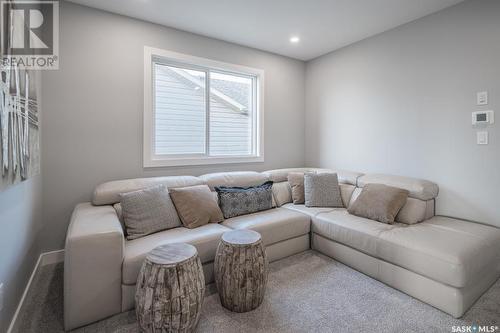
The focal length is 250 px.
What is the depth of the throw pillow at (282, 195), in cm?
336.5
